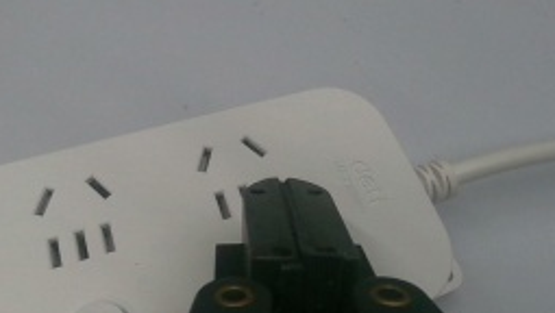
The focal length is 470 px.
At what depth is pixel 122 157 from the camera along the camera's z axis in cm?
12.1

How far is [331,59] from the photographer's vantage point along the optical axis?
0.629ft

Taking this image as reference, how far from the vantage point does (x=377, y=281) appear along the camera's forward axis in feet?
0.237

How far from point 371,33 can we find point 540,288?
0.368 feet

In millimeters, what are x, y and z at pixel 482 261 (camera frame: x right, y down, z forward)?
(65, 34, 155)

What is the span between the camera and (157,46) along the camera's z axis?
0.603 feet

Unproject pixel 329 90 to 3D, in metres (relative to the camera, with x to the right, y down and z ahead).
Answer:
(0.015, -0.019, 0.142)

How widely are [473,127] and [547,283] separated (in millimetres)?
60

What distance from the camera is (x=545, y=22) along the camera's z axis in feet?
0.714

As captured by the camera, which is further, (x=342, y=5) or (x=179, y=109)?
(x=342, y=5)

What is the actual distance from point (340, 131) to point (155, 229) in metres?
0.057

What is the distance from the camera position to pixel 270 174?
12.4cm

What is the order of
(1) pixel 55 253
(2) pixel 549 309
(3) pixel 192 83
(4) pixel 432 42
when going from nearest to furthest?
(1) pixel 55 253 < (2) pixel 549 309 < (3) pixel 192 83 < (4) pixel 432 42

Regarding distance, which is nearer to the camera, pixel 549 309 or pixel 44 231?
pixel 44 231

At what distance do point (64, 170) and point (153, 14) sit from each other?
0.321 ft

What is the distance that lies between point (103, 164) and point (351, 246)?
2.85 inches

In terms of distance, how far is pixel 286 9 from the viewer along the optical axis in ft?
0.666

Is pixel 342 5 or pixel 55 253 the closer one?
pixel 55 253

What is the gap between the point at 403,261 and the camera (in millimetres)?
116

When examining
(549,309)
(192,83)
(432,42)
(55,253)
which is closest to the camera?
(55,253)

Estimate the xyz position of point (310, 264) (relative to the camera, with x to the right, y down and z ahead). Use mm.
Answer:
(5, 17, 73)

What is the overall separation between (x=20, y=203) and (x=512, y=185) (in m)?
0.157

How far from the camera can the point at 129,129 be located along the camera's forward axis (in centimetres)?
16.2
